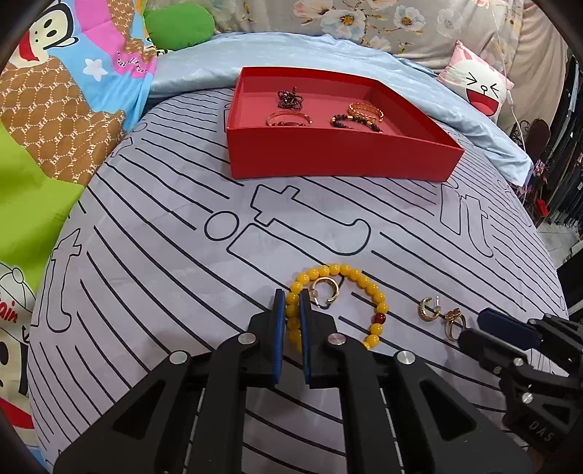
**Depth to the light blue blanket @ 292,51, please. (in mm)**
448 millimeters

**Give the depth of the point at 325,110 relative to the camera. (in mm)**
287 millimeters

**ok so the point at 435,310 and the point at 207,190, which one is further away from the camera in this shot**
the point at 207,190

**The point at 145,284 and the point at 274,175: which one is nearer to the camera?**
the point at 145,284

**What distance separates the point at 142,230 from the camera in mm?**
143 millimeters

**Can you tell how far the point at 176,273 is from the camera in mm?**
129 millimeters

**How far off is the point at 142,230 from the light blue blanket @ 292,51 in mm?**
589 millimeters

